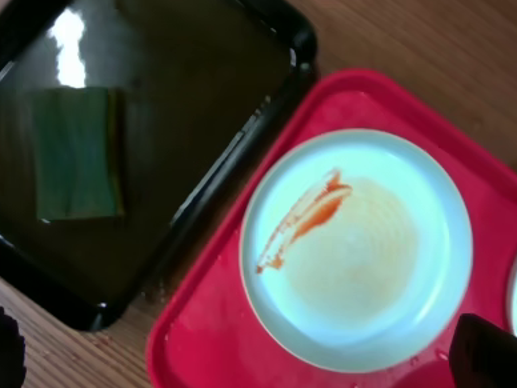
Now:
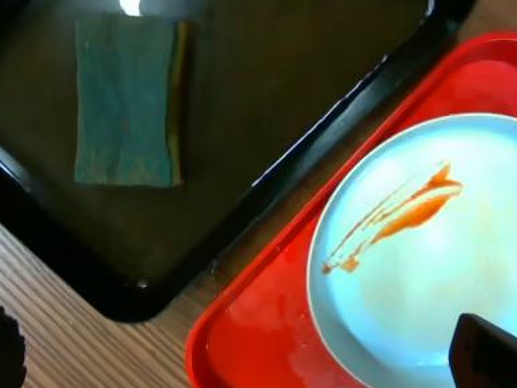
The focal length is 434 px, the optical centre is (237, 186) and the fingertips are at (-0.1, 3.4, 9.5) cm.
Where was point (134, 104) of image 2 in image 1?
[80, 154]
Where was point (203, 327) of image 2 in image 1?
[158, 336]
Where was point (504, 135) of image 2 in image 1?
[371, 144]
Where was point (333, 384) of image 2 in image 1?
[280, 372]
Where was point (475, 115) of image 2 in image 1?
[345, 131]
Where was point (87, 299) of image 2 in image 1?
[55, 315]
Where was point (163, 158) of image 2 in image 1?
[107, 193]
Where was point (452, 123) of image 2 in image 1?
[330, 139]
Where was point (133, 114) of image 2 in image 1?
[81, 161]
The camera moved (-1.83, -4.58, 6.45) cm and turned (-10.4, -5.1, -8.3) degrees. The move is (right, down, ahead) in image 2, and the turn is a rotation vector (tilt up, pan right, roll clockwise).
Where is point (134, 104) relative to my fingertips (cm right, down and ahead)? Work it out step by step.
In image 1: (80, 154)
Lens distortion: small
Without the rotation = (80, 154) rotated by (10.4, 5.1, 8.3) degrees = (130, 55)
Disparity in y = 55 − 104 = -49 px
Pixels from centre = 55 − 186 = -131 px
Depth = (focal length × move down − pixels from centre × move ahead) / disparity = (434 × (-4.58) − (-131) × 6.45) / (-49) = (-1987.72 − (-844.95)) / (-49) = -1142.77 / (-49) = 23.3 cm
Right of the camera = (x − centre x) × depth / focal length = (134 − 237) × 23.3 / 434 = -5.5 cm
Down from the camera = (y − centre y) × depth / focal length = (104 − 186) × 23.3 / 434 = -4.4 cm
From the fingertips = (right, down, depth) − fingertips = (-5.5, -4.4, 23.3) − (-0.1, 3.4, 9.5) = (-5.4, -7.8, 13.8) cm
Would closing now pinch that exact spot? no
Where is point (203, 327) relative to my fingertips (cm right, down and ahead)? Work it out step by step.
In image 1: (158, 336)
Lens distortion: small
Without the rotation = (158, 336) rotated by (10.4, 5.1, 8.3) degrees = (186, 242)
Disparity in y = 242 − 327 = -85 px
Pixels from centre = 242 − 186 = 56 px
Depth = (focal length × move down − pixels from centre × move ahead) / disparity = (434 × (-4.58) − 56 × 6.45) / (-85) = (-1987.72 − 361.2) / (-85) = -2348.92 / (-85) = 27.6 cm
Right of the camera = (x − centre x) × depth / focal length = (203 − 237) × 27.6 / 434 = -2.2 cm
Down from the camera = (y − centre y) × depth / focal length = (327 − 186) × 27.6 / 434 = 9.0 cm
From the fingertips = (right, down, depth) − fingertips = (-2.2, 9.0, 27.6) − (-0.1, 3.4, 9.5) = (-2.1, 5.6, 18.1) cm
Would closing now pinch that exact spot? no
